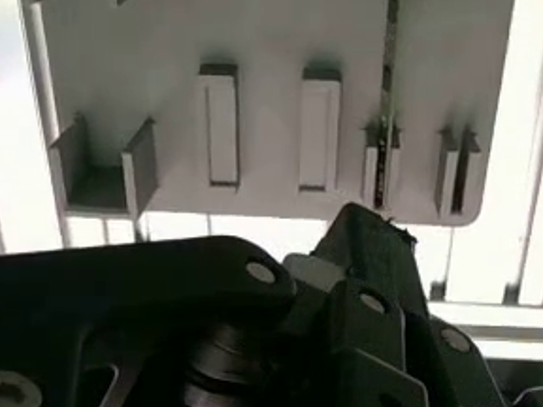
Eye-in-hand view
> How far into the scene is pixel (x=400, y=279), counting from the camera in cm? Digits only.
14.3
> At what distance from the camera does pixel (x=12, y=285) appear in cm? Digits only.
8.6
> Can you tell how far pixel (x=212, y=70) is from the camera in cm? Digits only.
34.6
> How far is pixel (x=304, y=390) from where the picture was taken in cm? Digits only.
10.4
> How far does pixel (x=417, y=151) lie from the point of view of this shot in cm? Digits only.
35.7
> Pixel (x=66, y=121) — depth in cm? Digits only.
37.2
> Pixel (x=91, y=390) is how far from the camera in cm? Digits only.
9.6
